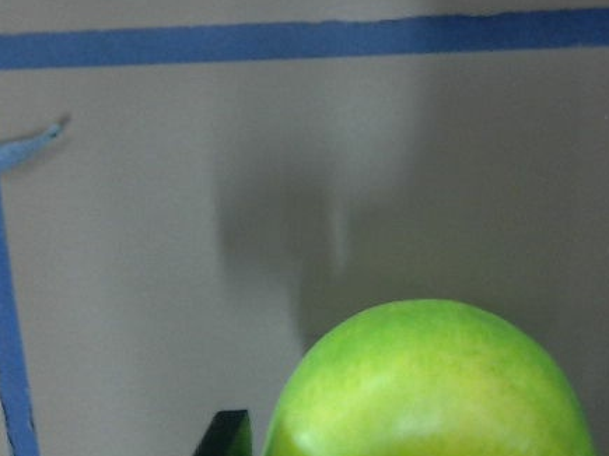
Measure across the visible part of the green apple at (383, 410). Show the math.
True span: about 7.5 cm
Edges: (275, 410), (580, 410)
Span in the image = 580 - 275 = 305 px
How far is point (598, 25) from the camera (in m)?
0.169
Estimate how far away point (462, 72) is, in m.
0.173
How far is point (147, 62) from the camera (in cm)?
17.7
